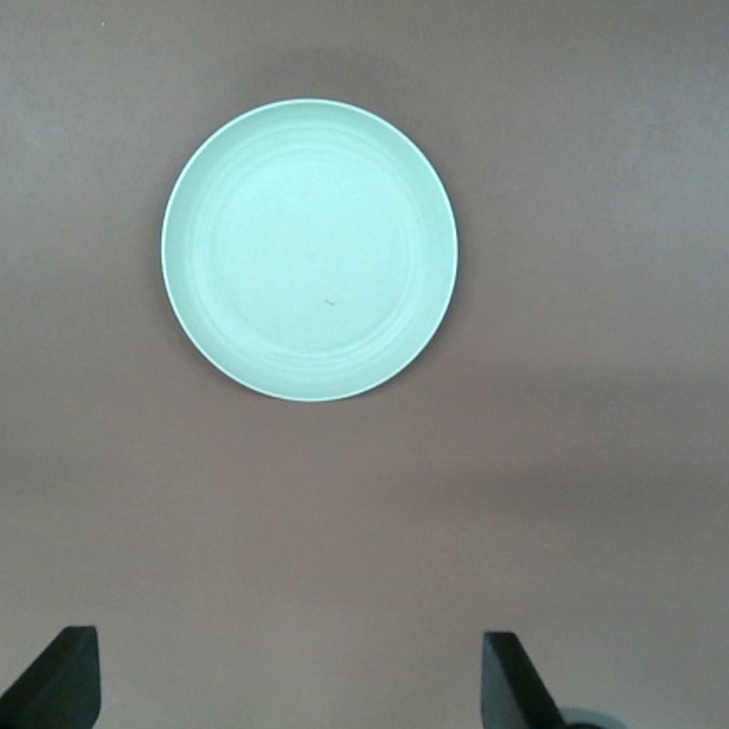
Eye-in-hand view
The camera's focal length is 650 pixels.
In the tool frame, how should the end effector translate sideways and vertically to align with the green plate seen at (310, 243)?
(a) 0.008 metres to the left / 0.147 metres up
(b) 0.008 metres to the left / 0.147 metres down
a
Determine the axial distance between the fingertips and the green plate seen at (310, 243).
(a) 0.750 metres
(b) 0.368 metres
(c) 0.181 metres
b
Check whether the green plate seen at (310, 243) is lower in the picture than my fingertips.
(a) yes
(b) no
b
